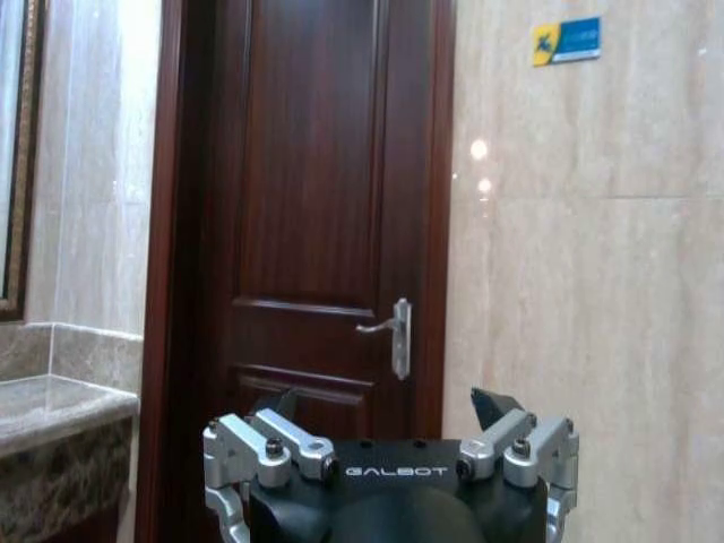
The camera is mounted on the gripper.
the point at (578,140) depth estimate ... 0.753 meters.
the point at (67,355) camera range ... 1.131 meters.
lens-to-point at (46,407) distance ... 0.909 meters.
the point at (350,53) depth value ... 1.019 meters.
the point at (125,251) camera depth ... 1.103 meters.
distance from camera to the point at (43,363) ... 1.133 meters.
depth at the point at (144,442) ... 1.031 meters.
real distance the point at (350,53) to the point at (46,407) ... 1.026 meters.
